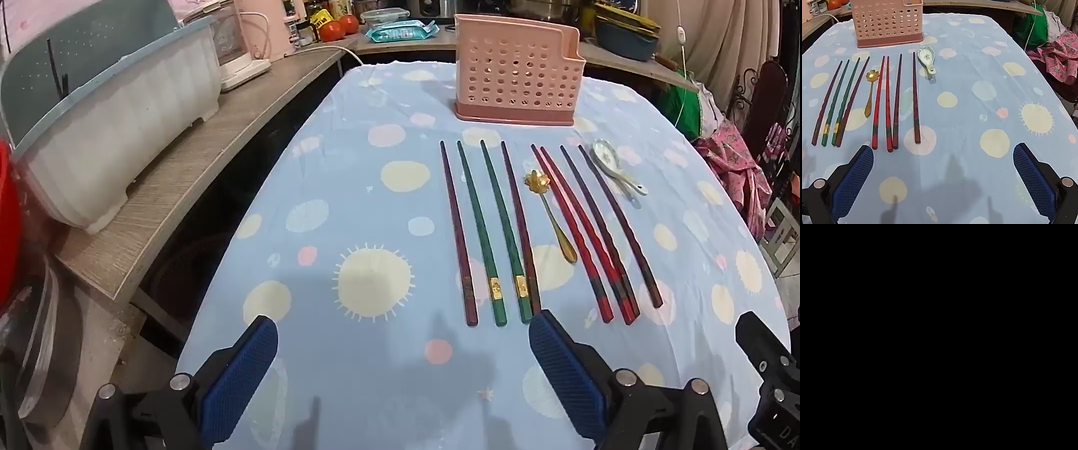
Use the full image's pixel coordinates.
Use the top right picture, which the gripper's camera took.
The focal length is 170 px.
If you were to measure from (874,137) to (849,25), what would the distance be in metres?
0.547

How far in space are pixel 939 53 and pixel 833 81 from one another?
9.81 inches

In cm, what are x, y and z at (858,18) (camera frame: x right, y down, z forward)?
(-20.7, -23.1, 35.3)

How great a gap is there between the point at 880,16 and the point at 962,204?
1.383ft

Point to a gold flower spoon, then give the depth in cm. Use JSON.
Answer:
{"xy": [869, 106], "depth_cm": 27.4}

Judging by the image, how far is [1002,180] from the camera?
19.6 cm

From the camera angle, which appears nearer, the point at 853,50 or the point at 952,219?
the point at 952,219

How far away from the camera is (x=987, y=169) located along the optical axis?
20.8 centimetres

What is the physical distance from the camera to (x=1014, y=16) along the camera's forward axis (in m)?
0.852

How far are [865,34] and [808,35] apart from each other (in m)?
0.338

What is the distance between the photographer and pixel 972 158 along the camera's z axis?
219 millimetres

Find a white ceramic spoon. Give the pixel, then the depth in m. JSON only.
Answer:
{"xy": [927, 59], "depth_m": 0.367}

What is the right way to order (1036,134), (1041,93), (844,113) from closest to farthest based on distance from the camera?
(1036,134) → (844,113) → (1041,93)

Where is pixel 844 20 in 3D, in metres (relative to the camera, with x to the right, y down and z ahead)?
(-0.512, -0.475, 0.719)

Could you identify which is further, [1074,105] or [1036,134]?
[1074,105]

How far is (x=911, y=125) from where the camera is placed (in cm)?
25.5

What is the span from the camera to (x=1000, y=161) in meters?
0.214

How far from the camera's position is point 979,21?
56.1 centimetres

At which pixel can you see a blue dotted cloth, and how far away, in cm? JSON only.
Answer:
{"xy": [999, 106], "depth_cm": 27.8}

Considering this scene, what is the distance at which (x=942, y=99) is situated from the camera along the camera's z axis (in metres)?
0.289

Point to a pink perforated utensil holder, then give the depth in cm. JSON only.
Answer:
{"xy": [889, 19], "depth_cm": 36.8}
